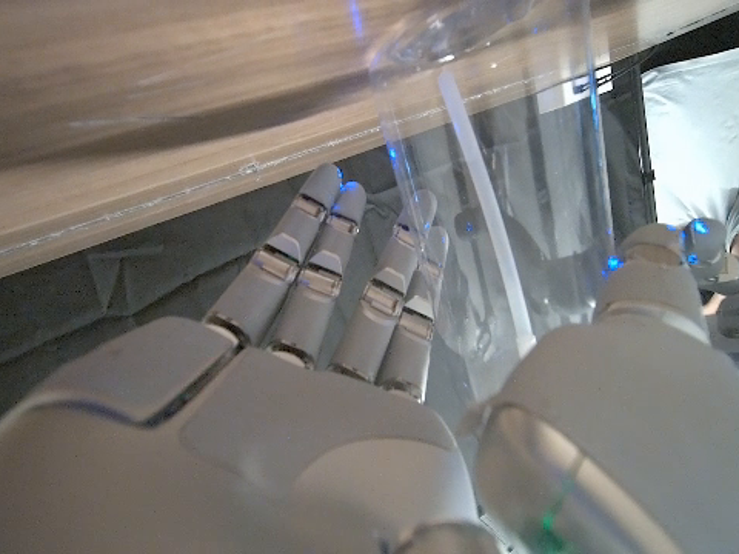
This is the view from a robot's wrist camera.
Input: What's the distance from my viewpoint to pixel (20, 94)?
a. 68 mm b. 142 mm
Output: a
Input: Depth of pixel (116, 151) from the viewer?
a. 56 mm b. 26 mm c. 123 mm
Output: c
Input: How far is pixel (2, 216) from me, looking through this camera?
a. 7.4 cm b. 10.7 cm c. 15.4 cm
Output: c
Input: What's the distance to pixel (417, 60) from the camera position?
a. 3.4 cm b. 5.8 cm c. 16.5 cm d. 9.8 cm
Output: d
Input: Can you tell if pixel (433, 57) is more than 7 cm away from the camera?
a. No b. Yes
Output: b
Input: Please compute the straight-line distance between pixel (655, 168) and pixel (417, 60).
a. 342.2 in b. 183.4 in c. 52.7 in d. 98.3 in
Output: c
